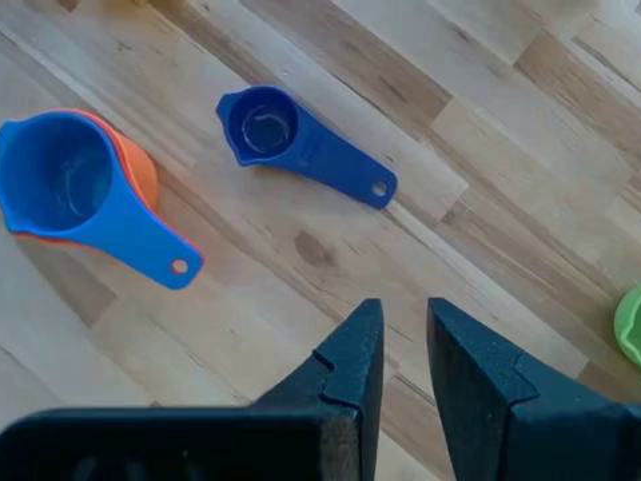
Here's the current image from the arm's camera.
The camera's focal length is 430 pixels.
point 4,67 z distance from camera: 14.1 in
deeper object, point 441,376 vs point 72,338: point 72,338
sensor-to-point 366,400 distance: 2.5 in
point 4,325 depth value: 13.6 in
depth at point 128,307: 13.1 in
depth reading for point 119,67: 13.6 in
